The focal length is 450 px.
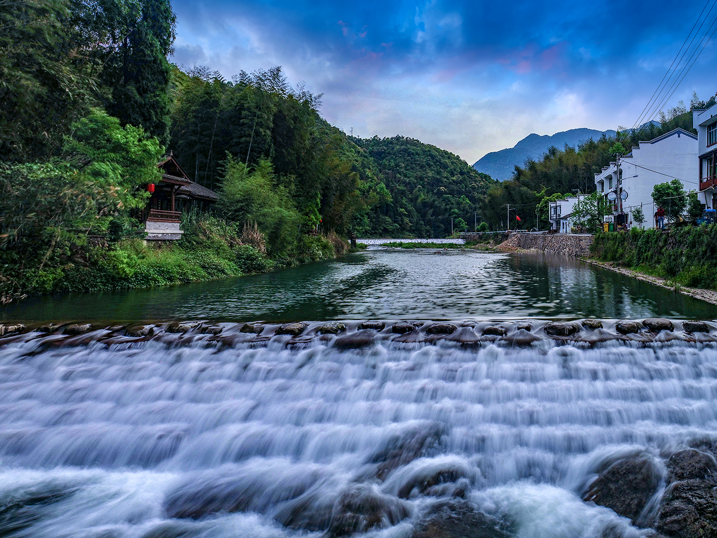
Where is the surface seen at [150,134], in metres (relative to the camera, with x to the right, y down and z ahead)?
(-9.61, -6.19, 21.20)

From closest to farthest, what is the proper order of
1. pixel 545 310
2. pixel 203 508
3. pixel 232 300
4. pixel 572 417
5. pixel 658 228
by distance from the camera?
pixel 203 508 < pixel 572 417 < pixel 545 310 < pixel 232 300 < pixel 658 228

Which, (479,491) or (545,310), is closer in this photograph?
(479,491)

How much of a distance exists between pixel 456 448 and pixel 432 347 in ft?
7.41

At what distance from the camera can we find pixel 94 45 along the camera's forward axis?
18292 millimetres

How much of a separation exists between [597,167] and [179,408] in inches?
2749

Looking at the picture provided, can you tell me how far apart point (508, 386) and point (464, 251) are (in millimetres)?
52056

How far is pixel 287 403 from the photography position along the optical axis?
6549mm

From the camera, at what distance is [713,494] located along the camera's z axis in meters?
4.14

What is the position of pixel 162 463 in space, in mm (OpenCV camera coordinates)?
(-2373, 2364, 5572)

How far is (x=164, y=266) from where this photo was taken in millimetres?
17416

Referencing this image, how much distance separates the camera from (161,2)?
20.6m

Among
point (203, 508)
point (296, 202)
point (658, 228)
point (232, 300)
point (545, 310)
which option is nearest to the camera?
point (203, 508)

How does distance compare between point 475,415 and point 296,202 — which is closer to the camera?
point 475,415

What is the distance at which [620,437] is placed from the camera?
5495 millimetres

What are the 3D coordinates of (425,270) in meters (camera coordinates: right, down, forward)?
(3.95, 0.06, 26.58)

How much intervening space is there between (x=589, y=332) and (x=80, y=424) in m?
8.14

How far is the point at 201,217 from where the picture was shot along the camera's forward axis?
24.3 m

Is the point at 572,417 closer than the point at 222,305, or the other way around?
the point at 572,417

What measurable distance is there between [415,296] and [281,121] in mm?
23372

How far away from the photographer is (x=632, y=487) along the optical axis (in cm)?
456

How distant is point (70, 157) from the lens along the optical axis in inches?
559

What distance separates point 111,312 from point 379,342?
7.25 m
